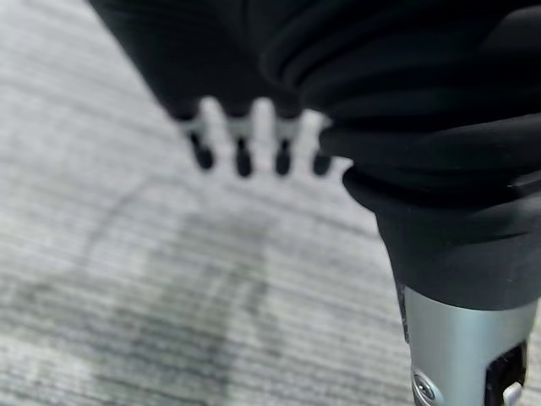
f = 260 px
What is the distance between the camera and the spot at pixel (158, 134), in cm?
roughly 23.8 cm

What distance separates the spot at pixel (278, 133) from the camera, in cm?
roughly 14.8 cm

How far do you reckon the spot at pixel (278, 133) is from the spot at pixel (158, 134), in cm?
roughly 14.3 cm

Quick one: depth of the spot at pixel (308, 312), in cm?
roughly 20.3 cm

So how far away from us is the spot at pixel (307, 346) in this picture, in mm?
roughly 194 mm

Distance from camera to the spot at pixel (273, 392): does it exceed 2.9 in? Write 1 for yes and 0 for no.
1

